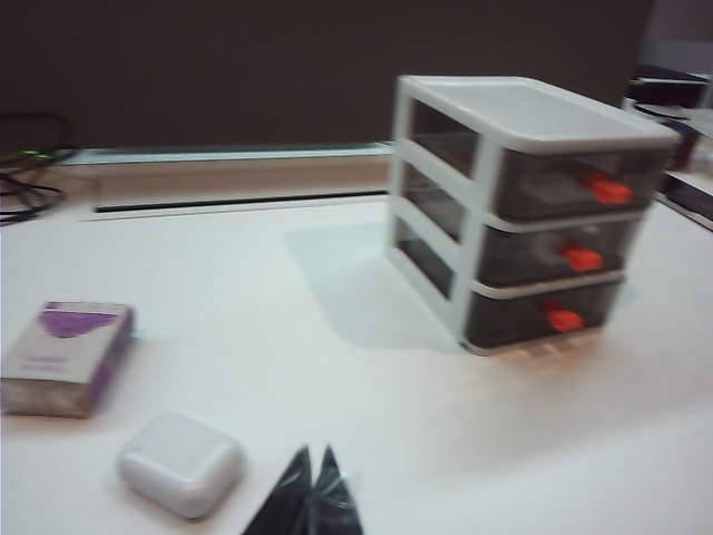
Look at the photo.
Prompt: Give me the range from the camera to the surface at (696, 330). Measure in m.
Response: 0.419

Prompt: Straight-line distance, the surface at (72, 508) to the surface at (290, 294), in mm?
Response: 210

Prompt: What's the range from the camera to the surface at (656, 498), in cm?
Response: 27.5

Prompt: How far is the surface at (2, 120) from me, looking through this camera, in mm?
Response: 551

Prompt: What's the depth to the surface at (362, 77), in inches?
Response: 25.7

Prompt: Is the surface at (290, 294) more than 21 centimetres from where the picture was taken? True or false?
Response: true

